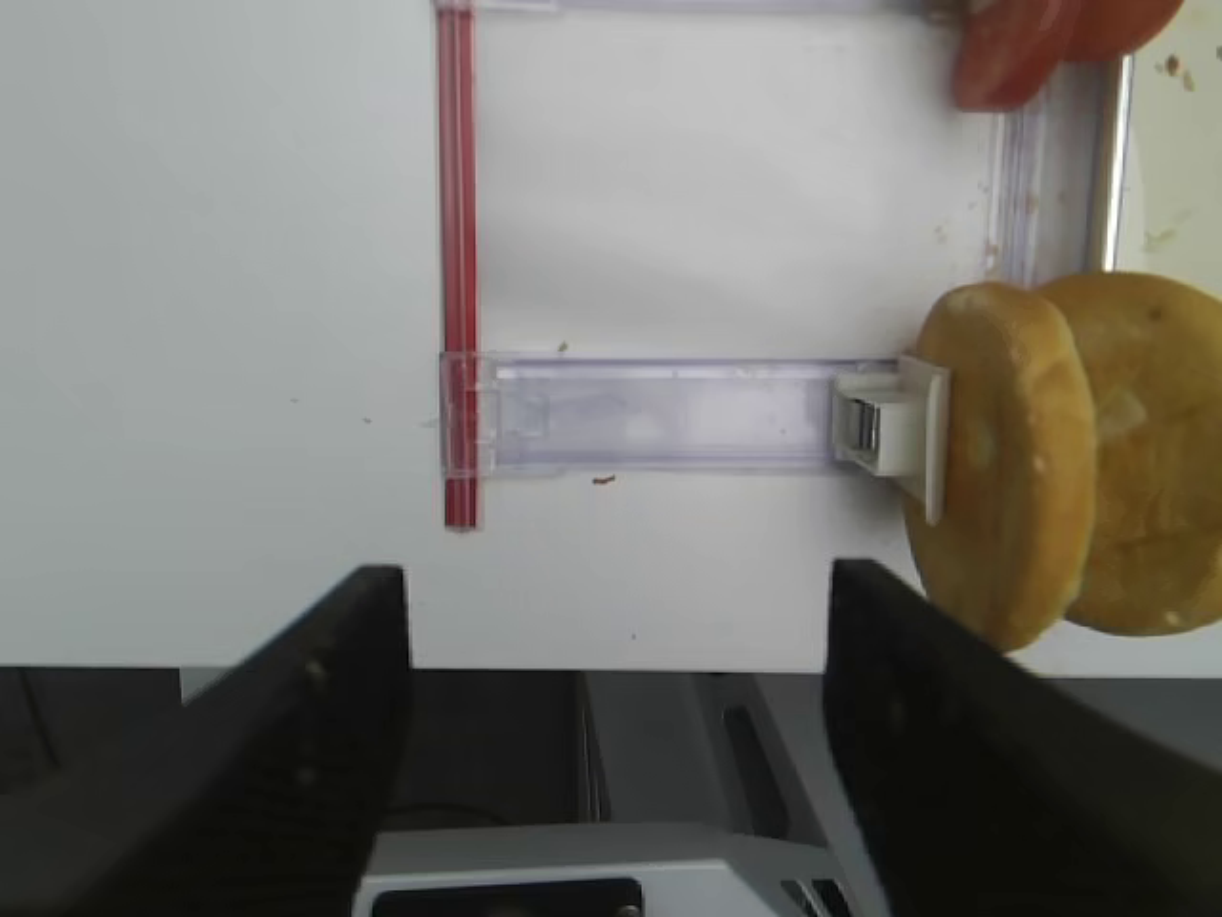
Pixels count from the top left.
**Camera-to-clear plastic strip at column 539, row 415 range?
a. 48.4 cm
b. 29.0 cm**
b

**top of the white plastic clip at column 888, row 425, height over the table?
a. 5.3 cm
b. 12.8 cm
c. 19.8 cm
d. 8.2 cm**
a

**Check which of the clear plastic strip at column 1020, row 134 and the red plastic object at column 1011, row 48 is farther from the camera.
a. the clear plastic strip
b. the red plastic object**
a

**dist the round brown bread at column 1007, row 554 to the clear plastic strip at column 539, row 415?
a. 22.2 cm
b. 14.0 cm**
b

